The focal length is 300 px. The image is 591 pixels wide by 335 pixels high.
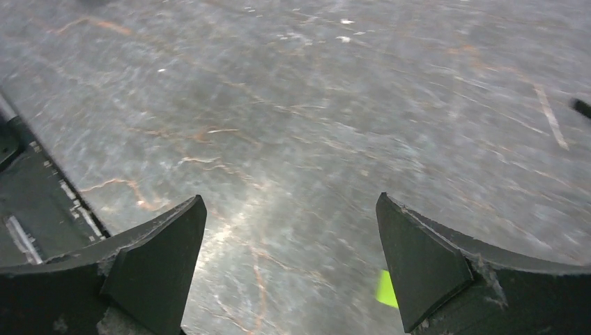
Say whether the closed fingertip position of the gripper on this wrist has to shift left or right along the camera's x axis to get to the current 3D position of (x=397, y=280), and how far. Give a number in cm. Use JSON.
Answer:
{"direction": "right", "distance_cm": 4.3}

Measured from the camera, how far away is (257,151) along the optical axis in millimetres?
318

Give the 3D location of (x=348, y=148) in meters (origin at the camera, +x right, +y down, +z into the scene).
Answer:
(0.056, -0.021, 0.306)

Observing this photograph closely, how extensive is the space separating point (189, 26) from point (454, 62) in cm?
31.5

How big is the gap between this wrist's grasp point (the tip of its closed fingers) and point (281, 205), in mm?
150

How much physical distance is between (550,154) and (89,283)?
36.0 centimetres

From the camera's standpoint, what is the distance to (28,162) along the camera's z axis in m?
0.347

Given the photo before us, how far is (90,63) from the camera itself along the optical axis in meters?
0.380

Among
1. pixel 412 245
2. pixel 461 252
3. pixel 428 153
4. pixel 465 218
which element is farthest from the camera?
pixel 428 153

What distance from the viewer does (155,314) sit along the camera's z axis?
9.6cm

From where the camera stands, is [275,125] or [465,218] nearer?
[465,218]

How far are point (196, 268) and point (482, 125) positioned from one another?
0.313 meters

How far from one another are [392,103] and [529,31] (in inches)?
6.60

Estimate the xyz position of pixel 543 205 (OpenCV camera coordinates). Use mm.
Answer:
(225, 33, 269)

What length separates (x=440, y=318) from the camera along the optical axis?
0.085 metres

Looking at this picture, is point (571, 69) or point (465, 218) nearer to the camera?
point (465, 218)

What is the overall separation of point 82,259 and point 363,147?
10.44 inches

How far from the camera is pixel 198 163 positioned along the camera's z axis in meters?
0.322

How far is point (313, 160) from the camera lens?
30.7cm

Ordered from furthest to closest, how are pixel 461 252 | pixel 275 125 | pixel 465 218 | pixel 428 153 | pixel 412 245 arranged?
1. pixel 275 125
2. pixel 428 153
3. pixel 465 218
4. pixel 412 245
5. pixel 461 252

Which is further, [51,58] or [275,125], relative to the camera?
[51,58]

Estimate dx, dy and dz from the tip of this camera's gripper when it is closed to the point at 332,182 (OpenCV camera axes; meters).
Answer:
(0.040, -0.003, 0.149)

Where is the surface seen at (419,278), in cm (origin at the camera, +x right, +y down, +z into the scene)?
(4.2, 3.6, 9.9)

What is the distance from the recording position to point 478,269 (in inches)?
2.66

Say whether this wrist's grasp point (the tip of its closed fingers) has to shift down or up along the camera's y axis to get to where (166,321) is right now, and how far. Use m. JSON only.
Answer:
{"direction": "down", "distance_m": 0.036}

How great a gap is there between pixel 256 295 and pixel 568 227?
0.926ft

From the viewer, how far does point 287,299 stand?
0.896 feet
